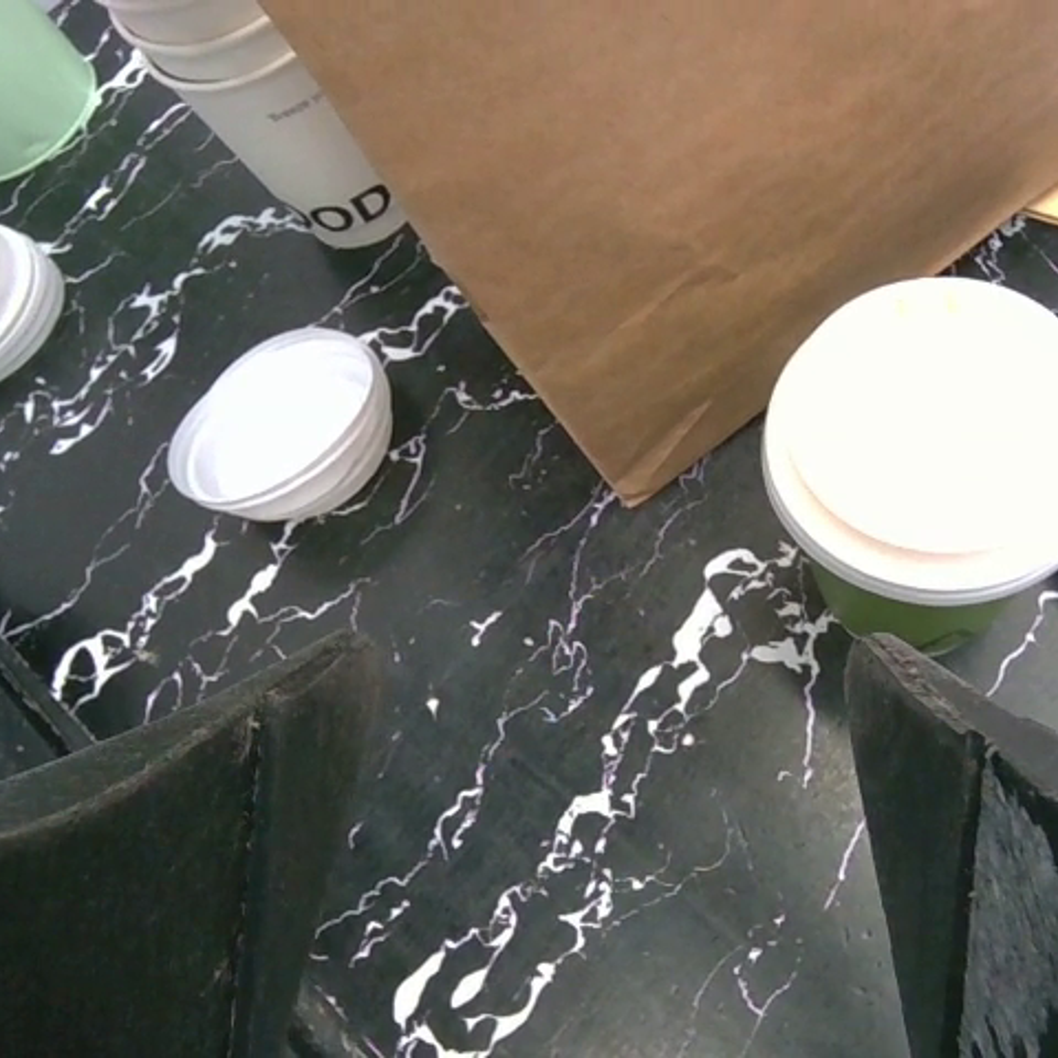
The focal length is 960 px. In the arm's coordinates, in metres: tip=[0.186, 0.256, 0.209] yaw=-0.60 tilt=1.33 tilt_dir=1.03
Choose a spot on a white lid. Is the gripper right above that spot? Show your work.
White lid: at (942, 430)
Where the gripper would land: (743, 837)
Gap right in the image ≈ 0.067 m
Gap up in the image ≈ 0.080 m
Image right, in the arm's axes = (cos(yaw), sin(yaw)) = (cos(-0.60), sin(-0.60)) = (0.825, -0.565)
Image up, in the arm's axes = (-sin(yaw), cos(yaw)) = (0.565, 0.825)
Move = gap right · image right + gap up · image up = 0.067 · (0.825, -0.565) + 0.080 · (0.565, 0.825) = (0.100, 0.028) m
Goal = tip + move = (0.186, 0.256) + (0.100, 0.028) = (0.286, 0.284) m
Distance to move = √(0.100² + 0.028²) = 0.104 m
Lined up (within 0.02 m)? 0.104 ≥ 0.02, so no
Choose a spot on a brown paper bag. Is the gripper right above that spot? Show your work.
Brown paper bag: at (675, 166)
Where the gripper would land: (743, 837)
Gap right in the image ≈ 0.006 m, after correcting for the viewing angle (in raw pixels, the point is left of the landing spot)
Gap up in the image ≈ 0.145 m
Image right, in the arm's axes = (cos(yaw), sin(yaw)) = (cos(-0.60), sin(-0.60)) = (0.825, -0.565)
Image up, in the arm's axes = (-sin(yaw), cos(yaw)) = (0.565, 0.825)
Move = gap right · image right + gap up · image up = 0.006 · (0.825, -0.565) + 0.145 · (0.565, 0.825) = (0.087, 0.116) m
Goal = tip + move = (0.186, 0.256) + (0.087, 0.116) = (0.273, 0.372) m
Distance to move = √(0.087² + 0.116²) = 0.145 m
Lined up (within 0.02 m)? 0.145 ≥ 0.02, so no
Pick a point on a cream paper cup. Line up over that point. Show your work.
Cream paper cup: at (265, 109)
Where the gripper would land: (743, 837)
Gap right in the image ≈ -0.165 m
Gap up in the image ≈ 0.268 m
Image right, in the arm's axes = (cos(yaw), sin(yaw)) = (cos(-0.60), sin(-0.60)) = (0.825, -0.565)
Image up, in the arm's axes = (-sin(yaw), cos(yaw)) = (0.565, 0.825)
Move = gap right · image right + gap up · image up = -0.165 · (0.825, -0.565) + 0.268 · (0.565, 0.825) = (0.015, 0.314) m
Goal = tip + move = (0.186, 0.256) + (0.015, 0.314) = (0.201, 0.570) m
Distance to move = √(0.015² + 0.314²) = 0.314 m
Already lined up (within 0.02 m)? 0.314 ≥ 0.02, so no
